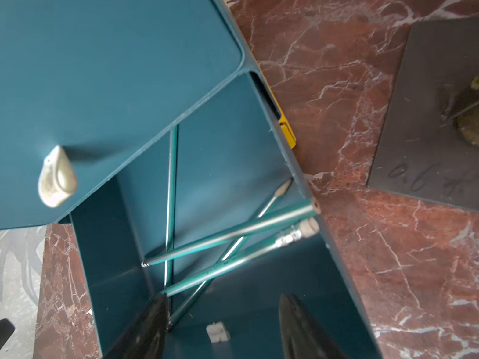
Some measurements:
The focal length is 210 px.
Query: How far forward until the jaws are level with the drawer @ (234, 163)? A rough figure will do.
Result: 0.10 metres.
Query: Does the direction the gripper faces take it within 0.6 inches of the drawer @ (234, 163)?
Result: No.
